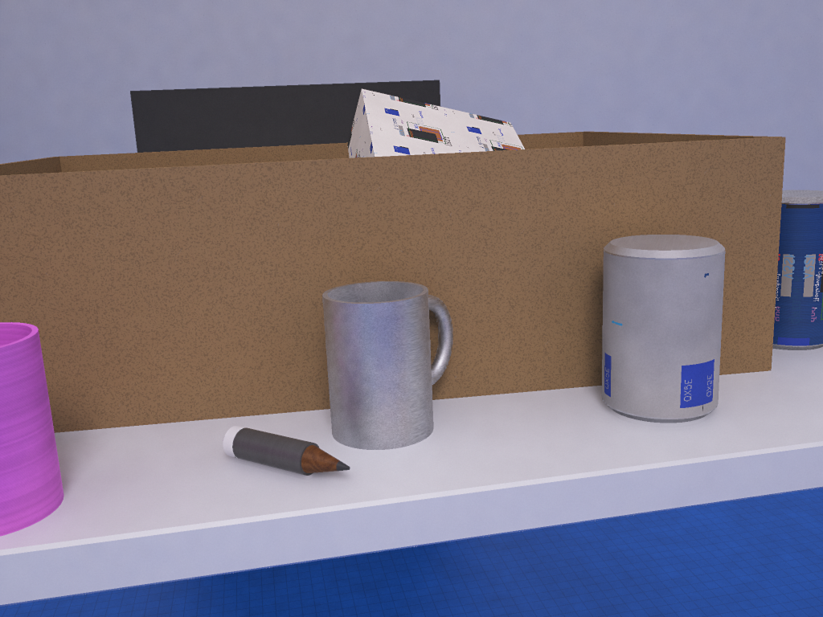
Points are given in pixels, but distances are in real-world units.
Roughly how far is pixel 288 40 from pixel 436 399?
264.5 centimetres

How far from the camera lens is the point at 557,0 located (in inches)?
112.44

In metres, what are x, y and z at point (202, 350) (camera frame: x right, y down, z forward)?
(-0.140, 0.028, 0.538)

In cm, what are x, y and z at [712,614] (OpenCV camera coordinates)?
(63.8, 64.8, 170.7)

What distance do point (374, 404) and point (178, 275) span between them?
0.158m

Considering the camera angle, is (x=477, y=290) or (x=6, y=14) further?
(x=6, y=14)

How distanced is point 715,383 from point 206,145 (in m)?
1.688

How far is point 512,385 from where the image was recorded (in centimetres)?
57.3

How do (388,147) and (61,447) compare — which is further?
(388,147)

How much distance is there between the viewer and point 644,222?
559 millimetres

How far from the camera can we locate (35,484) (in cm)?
41.1

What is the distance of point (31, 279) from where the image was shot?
0.513 metres

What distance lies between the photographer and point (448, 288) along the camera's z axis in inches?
21.69

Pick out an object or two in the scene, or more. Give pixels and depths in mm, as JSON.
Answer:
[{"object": "marker", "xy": [279, 451], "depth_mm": 454}, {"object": "can", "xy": [662, 326], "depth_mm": 490}]

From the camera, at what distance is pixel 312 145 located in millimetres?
899

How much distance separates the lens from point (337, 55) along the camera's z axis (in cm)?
295.2

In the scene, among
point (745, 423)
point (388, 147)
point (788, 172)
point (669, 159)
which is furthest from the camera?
point (788, 172)

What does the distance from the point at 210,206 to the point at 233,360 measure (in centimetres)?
10.4
